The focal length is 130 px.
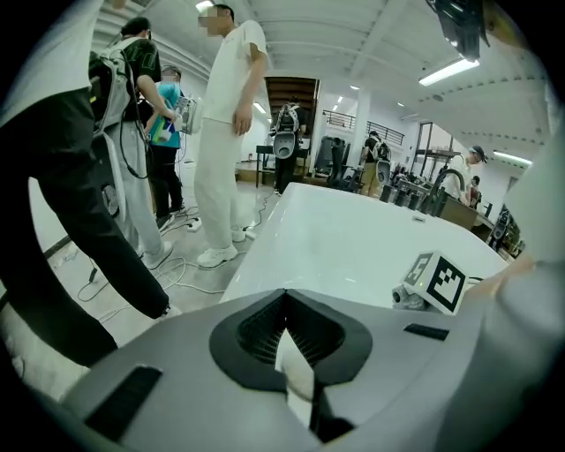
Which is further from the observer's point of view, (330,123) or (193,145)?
(330,123)

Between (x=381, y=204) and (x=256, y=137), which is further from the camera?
(x=256, y=137)

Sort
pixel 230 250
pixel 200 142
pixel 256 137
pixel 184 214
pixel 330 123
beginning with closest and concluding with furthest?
pixel 200 142, pixel 230 250, pixel 184 214, pixel 256 137, pixel 330 123

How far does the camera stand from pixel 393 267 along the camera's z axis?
62.3 cm

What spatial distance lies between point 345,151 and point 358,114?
92.8 centimetres

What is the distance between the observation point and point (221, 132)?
0.534 metres

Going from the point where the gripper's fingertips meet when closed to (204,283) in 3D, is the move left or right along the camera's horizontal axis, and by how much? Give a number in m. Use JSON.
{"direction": "left", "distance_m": 0.471}

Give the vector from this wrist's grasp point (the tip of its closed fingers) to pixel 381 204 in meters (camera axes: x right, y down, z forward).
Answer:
(0.454, -0.151, 0.446)

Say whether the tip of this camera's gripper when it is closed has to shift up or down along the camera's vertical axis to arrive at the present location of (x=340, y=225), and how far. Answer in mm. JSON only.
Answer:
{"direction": "up", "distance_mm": 49}

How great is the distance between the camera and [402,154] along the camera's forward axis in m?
5.754

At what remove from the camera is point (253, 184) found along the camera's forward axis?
2846 mm

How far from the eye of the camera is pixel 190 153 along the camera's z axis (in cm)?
223.8

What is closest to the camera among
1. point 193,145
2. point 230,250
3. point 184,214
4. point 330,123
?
point 230,250

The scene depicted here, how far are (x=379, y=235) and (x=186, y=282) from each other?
1085 mm

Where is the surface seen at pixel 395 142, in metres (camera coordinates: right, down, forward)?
(6.334, -4.758, 5.680)

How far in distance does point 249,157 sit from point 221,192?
497.7 centimetres

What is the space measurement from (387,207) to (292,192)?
1.563 ft

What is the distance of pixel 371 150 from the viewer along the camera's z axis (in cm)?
214.9

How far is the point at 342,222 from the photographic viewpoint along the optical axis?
23.52 inches

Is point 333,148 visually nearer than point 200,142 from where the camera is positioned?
No

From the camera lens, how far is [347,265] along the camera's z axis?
2.106 ft

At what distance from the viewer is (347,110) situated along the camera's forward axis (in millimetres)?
5414

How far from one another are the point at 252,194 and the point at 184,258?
1690 mm

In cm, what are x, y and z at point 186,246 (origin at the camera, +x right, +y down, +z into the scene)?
(-76.1, 17.1, 88.4)

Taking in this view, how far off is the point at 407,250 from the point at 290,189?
0.732m

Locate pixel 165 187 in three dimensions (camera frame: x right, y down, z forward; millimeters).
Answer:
(-1135, -351, 987)

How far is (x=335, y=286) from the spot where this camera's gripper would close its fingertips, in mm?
639
